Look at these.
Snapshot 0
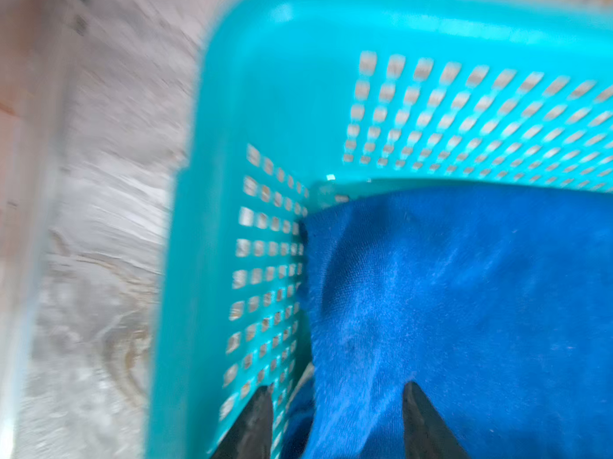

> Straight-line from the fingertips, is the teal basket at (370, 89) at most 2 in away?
nope
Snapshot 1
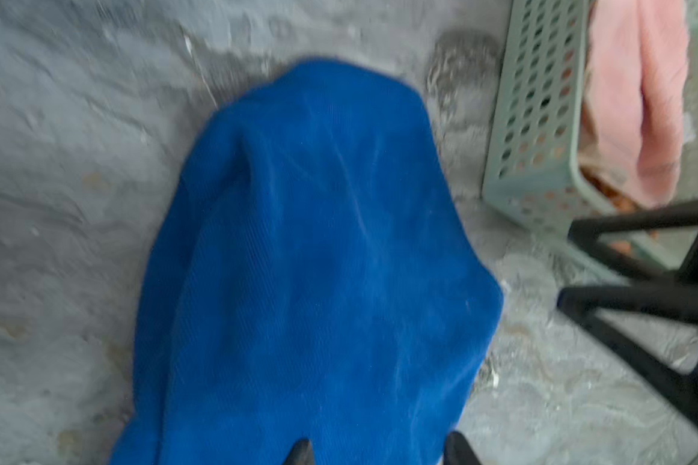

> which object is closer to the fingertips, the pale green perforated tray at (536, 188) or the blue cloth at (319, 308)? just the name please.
the blue cloth
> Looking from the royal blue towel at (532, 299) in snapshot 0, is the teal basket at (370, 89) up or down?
up
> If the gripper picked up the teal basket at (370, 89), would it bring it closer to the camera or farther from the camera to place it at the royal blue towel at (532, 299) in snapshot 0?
farther
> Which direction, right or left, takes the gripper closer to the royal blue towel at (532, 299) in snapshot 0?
right
